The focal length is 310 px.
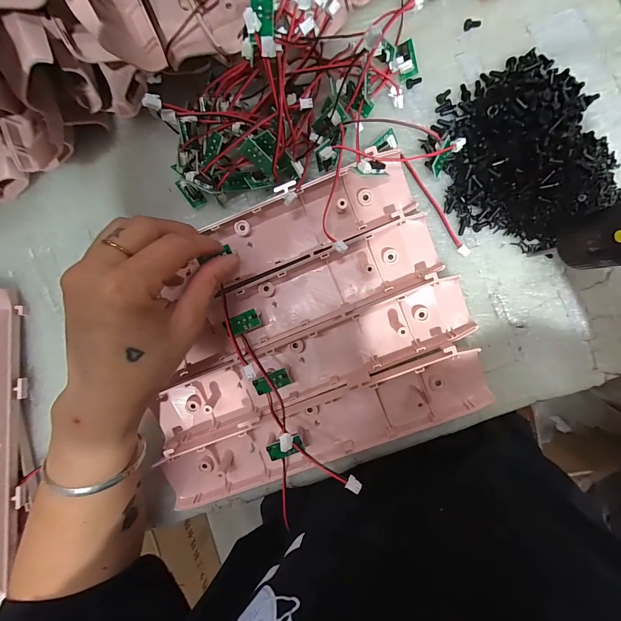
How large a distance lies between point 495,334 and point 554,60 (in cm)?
21.9

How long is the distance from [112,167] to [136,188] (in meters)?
0.03

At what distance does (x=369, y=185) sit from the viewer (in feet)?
0.85

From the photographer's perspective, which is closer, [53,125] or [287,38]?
[287,38]

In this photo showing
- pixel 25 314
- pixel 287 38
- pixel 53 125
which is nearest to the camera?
pixel 287 38

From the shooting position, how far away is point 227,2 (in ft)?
0.76

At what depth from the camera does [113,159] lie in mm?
295

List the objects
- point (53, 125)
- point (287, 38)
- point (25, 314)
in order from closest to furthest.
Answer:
point (287, 38) < point (53, 125) < point (25, 314)

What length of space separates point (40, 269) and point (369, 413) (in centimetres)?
34.2

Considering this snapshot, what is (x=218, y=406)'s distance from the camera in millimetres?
275

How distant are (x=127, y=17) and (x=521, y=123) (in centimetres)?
28.4

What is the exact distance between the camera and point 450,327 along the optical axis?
0.837 ft

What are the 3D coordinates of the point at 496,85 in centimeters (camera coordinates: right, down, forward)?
(14.8, -17.8, 25.0)

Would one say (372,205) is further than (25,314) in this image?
No

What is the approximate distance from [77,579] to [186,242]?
230mm

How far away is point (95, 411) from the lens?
17.2 centimetres

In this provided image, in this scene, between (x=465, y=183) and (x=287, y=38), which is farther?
(x=465, y=183)

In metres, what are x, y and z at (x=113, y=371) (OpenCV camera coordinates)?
(-0.103, 0.032, 0.165)

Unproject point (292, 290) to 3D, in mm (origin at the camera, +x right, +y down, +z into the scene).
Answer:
(-15, -17, 272)

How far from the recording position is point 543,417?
3.051 feet

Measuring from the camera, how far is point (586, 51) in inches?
9.72

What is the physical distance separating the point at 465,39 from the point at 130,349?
1.126ft

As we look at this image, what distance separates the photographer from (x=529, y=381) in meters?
0.25
